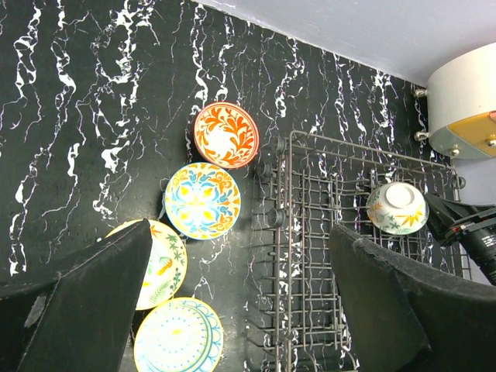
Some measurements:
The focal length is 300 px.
width (the cream bowl) (centimetres):
10.8
the dish rack distance from lens (centimetres):
63.4
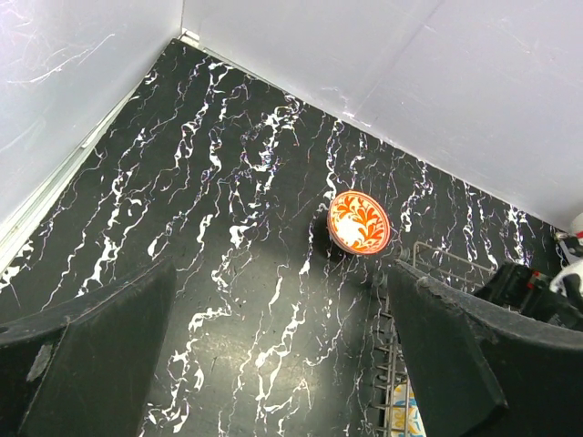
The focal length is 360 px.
width (the red-orange bowl) (centimetres):
11.5
the red-orange bowl distance from lens (centimetres):
64.1
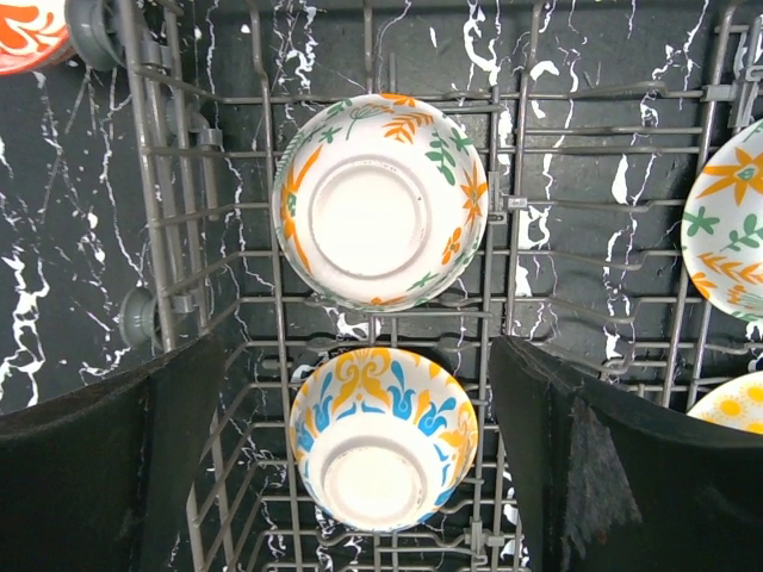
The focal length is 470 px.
width (the yellow-and-blue floral bowl at x=383, y=423) (centimetres):
10.5
the dish rack distance from lens (centimetres):
33.9
